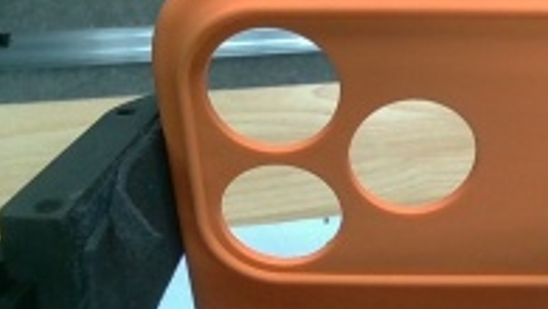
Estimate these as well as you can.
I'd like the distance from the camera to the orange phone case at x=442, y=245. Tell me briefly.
Roughly 8.6 cm.
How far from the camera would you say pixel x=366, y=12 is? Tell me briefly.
7.1 cm, roughly.
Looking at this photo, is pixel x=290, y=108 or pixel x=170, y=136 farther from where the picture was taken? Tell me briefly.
It's pixel x=290, y=108.
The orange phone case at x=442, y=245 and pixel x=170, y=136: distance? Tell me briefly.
Best guess: 4.1 cm.
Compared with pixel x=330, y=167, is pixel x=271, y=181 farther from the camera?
yes
